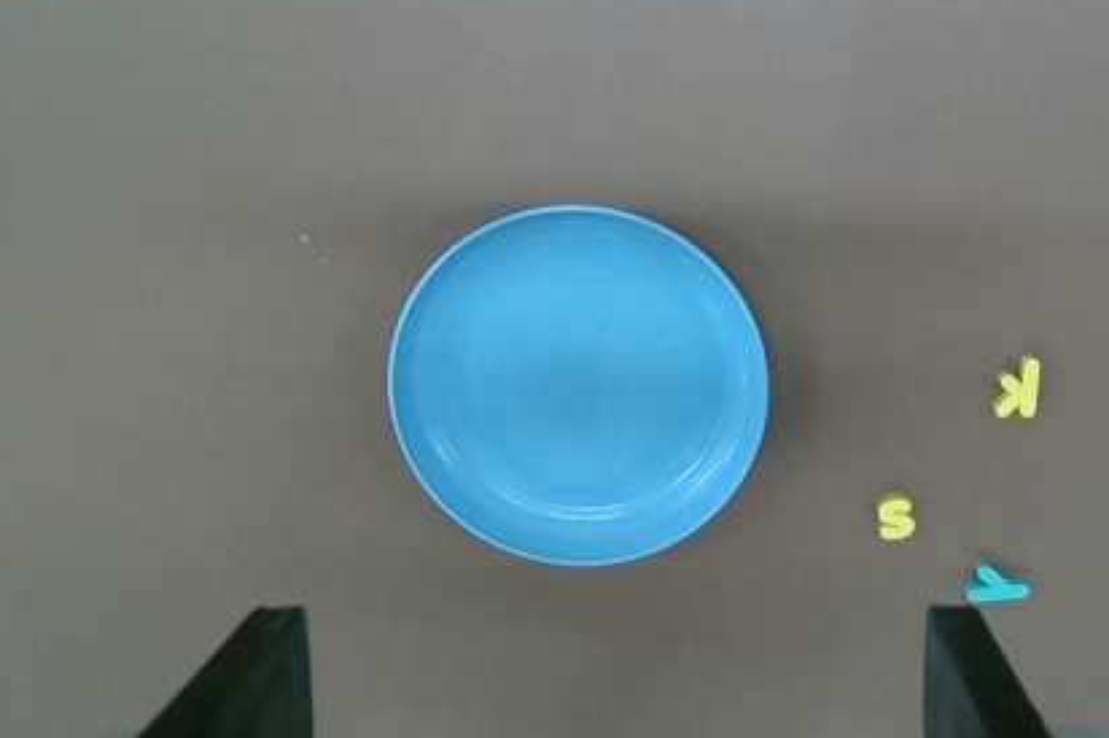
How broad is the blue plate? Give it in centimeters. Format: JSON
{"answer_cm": 19.8}
